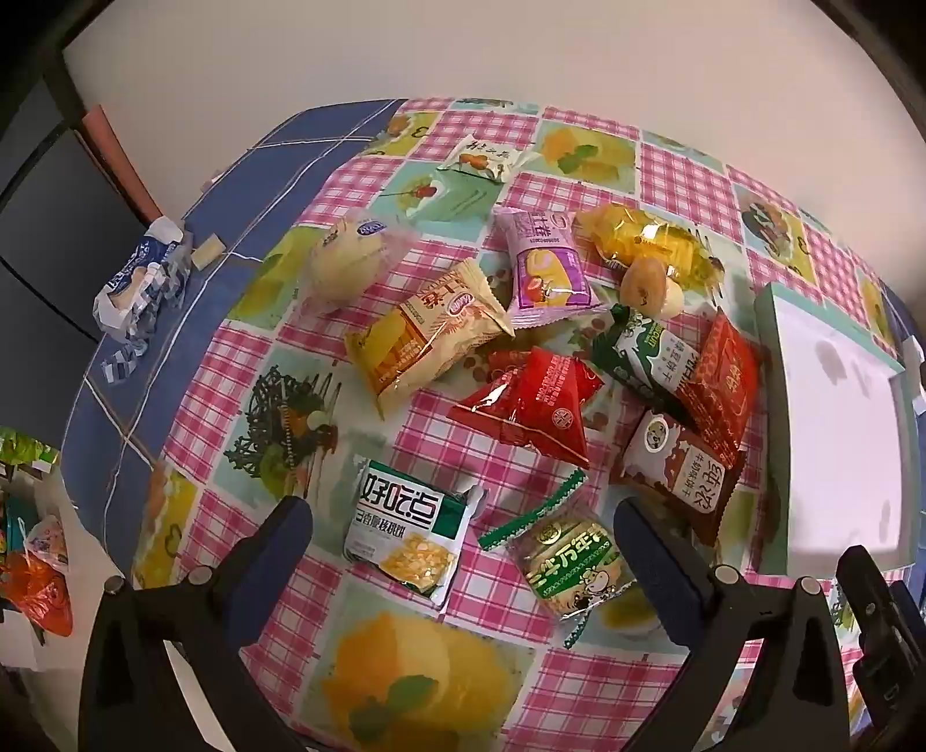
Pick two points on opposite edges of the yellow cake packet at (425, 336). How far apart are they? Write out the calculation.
Actual span ≈ 8.8 cm
Endpoints: (364, 374), (493, 294)
Span in pixels = √((493 - 364)² + (374 - 294)²) = 152 px
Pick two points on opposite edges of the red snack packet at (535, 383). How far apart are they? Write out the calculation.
Actual span ≈ 4.5 cm
Endpoints: (516, 445), (546, 350)
Span in pixels = √((546 - 516)² + (445 - 350)²) = 100 px
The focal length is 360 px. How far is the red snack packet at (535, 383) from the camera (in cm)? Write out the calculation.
Depth = focal length × actual span / span in pixels = 360 × 4.5 / 100 = 16.2 cm
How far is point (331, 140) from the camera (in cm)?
35.3
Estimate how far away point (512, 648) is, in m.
0.15
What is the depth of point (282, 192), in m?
0.31
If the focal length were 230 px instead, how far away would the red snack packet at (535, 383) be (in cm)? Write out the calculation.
Depth = focal length × actual span / span in pixels = 230 × 4.5 / 100 = 10.3 cm
